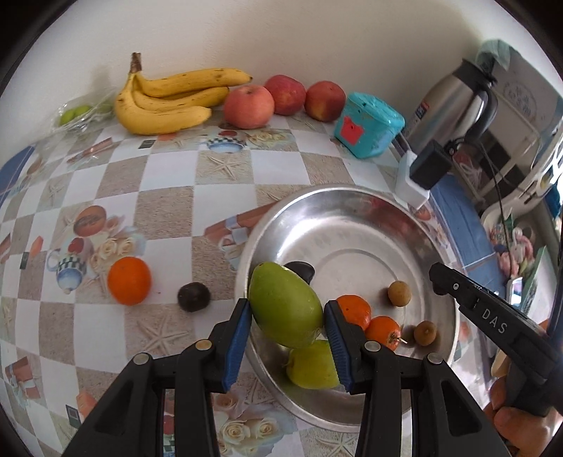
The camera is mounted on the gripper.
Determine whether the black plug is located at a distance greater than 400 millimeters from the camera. no
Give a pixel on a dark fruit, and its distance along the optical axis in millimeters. (x=193, y=297), 146 millimeters
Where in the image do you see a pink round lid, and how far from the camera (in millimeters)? pink round lid not found
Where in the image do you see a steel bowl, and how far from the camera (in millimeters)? (x=352, y=218), 232 millimeters
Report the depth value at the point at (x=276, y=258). ~191 millimeters
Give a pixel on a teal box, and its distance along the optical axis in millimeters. (x=368, y=128), 254 millimeters
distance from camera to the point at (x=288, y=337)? ~106 millimeters
